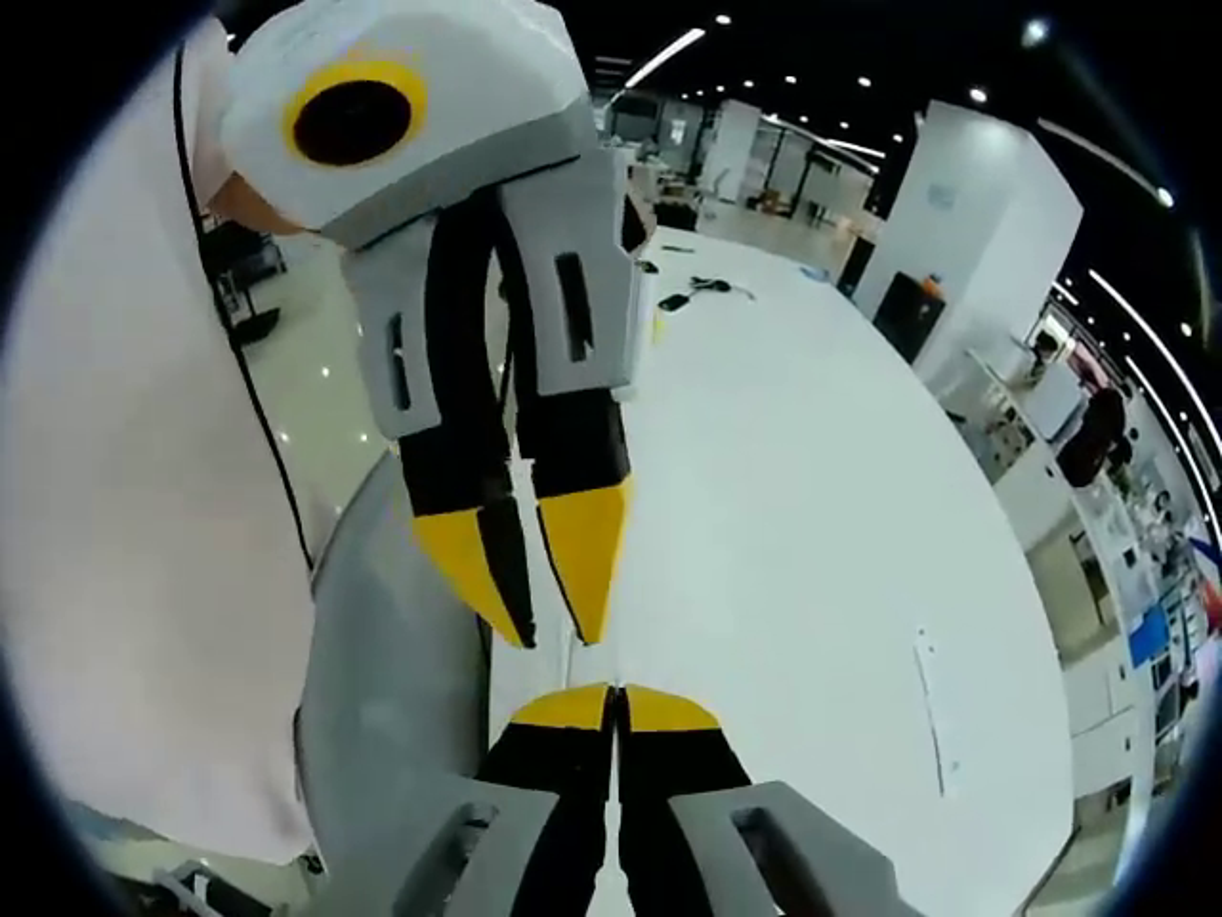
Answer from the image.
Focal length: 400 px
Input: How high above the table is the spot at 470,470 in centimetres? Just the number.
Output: 33
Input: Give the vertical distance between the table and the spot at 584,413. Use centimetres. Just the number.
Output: 35
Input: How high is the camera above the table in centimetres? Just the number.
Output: 41
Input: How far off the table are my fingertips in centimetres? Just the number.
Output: 28
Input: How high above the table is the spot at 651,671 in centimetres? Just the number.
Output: 0
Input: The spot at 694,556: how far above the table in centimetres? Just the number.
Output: 0
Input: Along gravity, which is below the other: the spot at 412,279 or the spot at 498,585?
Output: spot at 498,585
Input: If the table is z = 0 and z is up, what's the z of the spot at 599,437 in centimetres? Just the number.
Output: 35
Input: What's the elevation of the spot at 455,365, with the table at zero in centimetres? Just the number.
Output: 35
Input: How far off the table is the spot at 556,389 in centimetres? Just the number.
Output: 35
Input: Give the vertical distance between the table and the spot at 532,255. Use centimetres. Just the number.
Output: 38
